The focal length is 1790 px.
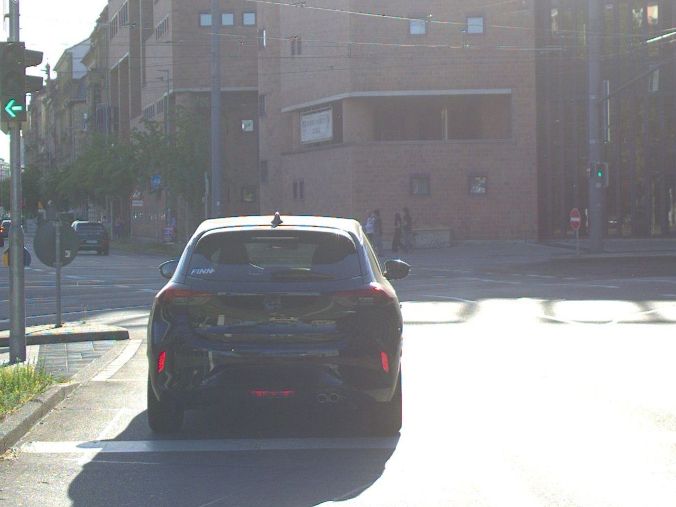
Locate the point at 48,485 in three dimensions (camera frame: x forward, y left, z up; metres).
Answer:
(9.79, 1.58, -1.26)

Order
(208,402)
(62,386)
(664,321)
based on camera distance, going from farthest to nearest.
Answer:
(664,321), (62,386), (208,402)

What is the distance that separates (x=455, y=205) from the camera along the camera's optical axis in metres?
74.6

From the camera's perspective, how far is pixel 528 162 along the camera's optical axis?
2932 inches

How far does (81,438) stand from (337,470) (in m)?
2.09

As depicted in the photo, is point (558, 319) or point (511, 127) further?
point (511, 127)

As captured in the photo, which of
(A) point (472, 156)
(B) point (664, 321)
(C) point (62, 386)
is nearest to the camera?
(C) point (62, 386)

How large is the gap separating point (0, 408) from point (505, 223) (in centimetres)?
6294

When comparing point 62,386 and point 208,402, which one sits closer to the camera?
point 208,402

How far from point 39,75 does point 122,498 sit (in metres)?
9.02

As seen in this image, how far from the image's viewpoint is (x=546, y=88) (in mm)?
74371

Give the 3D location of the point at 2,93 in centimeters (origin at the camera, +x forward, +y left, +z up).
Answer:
(1802, 338, 160)

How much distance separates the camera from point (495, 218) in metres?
74.6

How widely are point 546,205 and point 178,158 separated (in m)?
16.6

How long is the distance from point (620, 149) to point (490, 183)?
5848mm

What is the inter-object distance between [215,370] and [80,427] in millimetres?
1542

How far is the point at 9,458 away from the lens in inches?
417

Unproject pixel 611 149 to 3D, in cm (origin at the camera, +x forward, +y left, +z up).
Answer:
(6643, -1016, 383)

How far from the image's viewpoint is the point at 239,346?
1120 centimetres

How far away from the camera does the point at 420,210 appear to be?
245ft

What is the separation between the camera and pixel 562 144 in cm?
7471

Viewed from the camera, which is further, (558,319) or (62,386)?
(558,319)

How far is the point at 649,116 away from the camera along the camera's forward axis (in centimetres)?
7286
